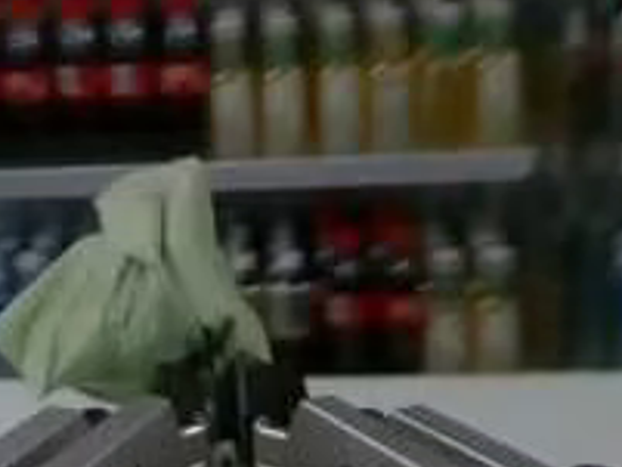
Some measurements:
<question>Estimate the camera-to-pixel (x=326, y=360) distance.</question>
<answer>1.49 metres.</answer>
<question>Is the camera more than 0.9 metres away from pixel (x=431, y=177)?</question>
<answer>Yes.</answer>
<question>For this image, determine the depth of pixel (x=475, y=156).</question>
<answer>1.40 metres.</answer>
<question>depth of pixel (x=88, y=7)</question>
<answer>1.33 metres.</answer>
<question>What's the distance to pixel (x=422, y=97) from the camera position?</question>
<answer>1.40 metres.</answer>
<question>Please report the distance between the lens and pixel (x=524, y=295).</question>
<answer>1.49 metres.</answer>
